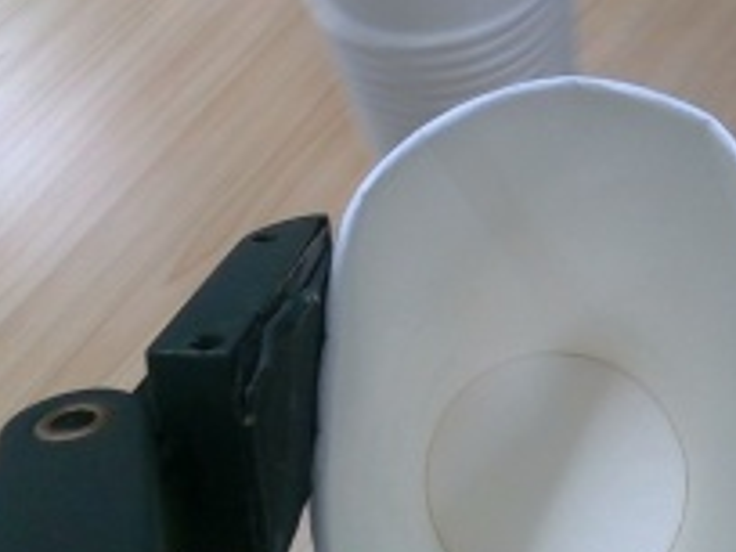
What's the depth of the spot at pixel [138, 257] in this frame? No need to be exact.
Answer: Approximately 0.32 m.
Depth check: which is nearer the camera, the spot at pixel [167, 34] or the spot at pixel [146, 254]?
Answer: The spot at pixel [146, 254].
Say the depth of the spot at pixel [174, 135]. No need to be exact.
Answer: Approximately 0.35 m.
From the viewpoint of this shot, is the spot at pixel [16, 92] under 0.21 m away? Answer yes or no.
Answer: No.
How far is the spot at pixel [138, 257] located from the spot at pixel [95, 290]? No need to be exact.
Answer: Approximately 0.02 m.
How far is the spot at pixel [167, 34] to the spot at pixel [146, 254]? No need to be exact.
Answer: Approximately 0.12 m.
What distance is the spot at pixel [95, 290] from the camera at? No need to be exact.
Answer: Approximately 0.31 m.
